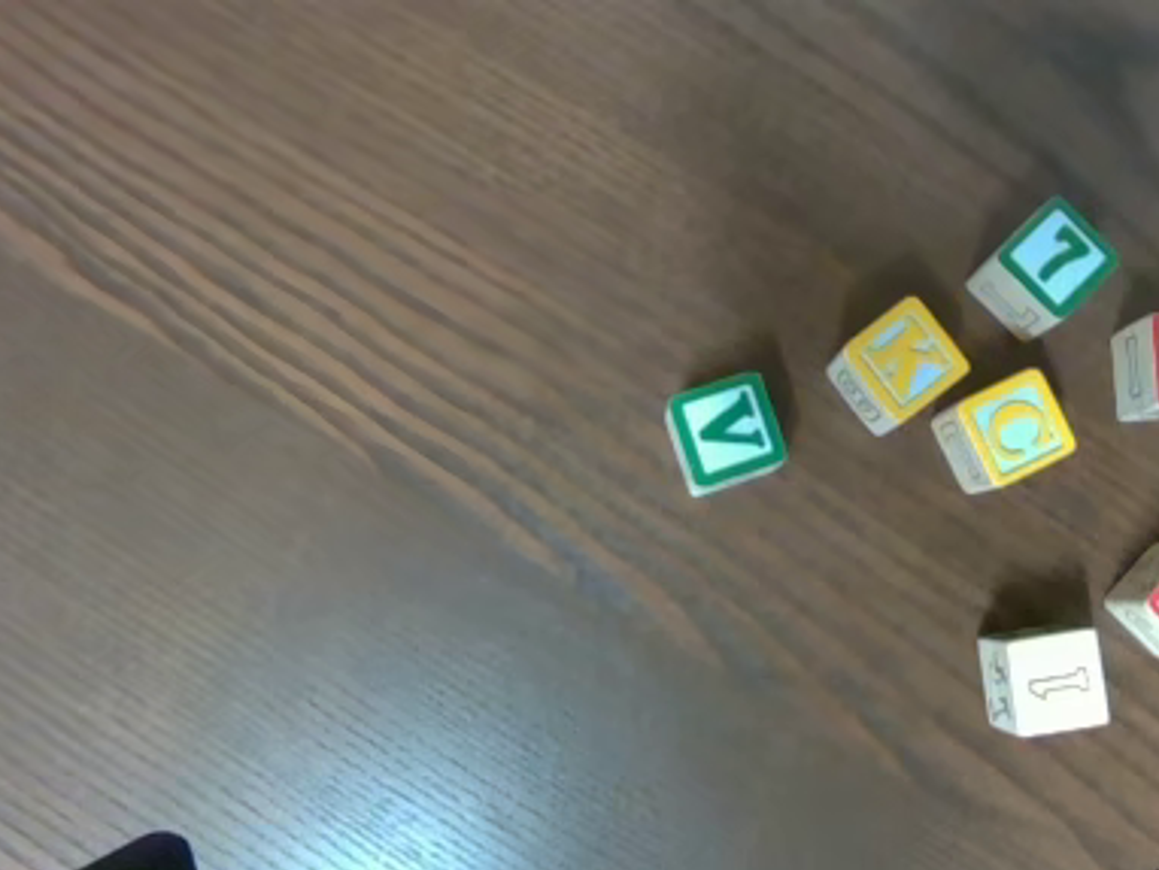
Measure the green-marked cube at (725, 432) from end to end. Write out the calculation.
Actual span ≈ 3.3 cm
Edges: (675, 450), (775, 416)
Span in the image = √((775 - 675)² + (450 - 416)²) = 106 px
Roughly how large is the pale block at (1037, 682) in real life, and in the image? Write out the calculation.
Actual span ≈ 3.5 cm
Edges: (987, 690), (1101, 673)
Span in the image = √((1101 - 987)² + (690 - 673)²) = 115 px
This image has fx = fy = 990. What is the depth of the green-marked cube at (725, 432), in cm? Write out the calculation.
Distance = focal length × actual span / span in the image = 990 × 3.3 / 106 = 30.8 cm
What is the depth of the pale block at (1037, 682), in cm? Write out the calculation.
Distance = focal length × actual span / span in the image = 990 × 3.5 / 115 = 30.1 cm
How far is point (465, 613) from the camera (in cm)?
33.1
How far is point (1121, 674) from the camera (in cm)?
33.7
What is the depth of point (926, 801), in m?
0.334
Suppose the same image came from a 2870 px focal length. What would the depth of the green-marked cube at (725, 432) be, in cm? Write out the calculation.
Distance = focal length × actual span / span in the image = 2870 × 3.3 / 106 = 89.3 cm
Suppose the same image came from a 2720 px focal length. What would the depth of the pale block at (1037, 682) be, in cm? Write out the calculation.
Distance = focal length × actual span / span in the image = 2720 × 3.5 / 115 = 82.8 cm
